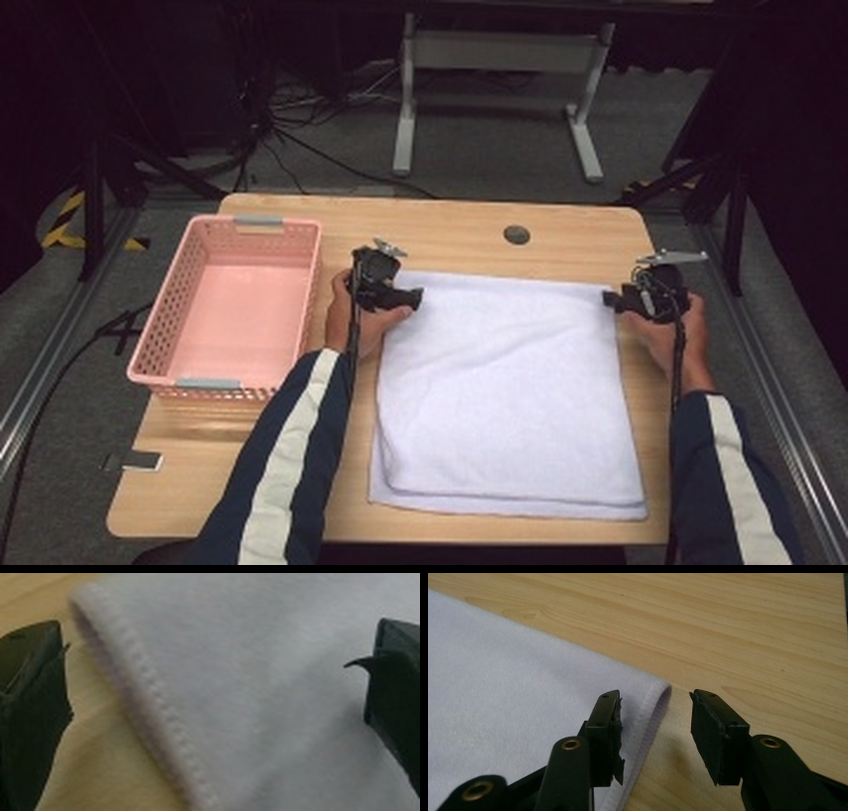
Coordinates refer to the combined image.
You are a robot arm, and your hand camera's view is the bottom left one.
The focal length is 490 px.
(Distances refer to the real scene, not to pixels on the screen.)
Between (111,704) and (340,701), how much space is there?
5.0 centimetres

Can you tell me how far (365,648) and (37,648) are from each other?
0.074 m

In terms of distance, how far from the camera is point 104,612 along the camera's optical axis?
10.3 cm

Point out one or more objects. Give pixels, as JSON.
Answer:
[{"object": "towel", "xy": [382, 610]}]

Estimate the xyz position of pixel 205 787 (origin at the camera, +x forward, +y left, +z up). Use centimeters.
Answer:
(9.6, 0.1, -1.8)

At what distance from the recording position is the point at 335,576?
0.402 ft

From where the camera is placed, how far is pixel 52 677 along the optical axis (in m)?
0.088

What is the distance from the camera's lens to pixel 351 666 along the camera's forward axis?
0.107 meters

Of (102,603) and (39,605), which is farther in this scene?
(39,605)

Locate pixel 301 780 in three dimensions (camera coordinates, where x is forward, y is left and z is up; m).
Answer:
(0.099, -0.018, -0.017)

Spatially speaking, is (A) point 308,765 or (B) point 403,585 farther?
(B) point 403,585

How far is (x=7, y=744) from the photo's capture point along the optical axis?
71mm

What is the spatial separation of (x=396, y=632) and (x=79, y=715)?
0.069 metres

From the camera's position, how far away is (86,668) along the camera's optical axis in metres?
0.111

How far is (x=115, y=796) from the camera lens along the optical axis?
11.3 cm

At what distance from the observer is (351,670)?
112 millimetres
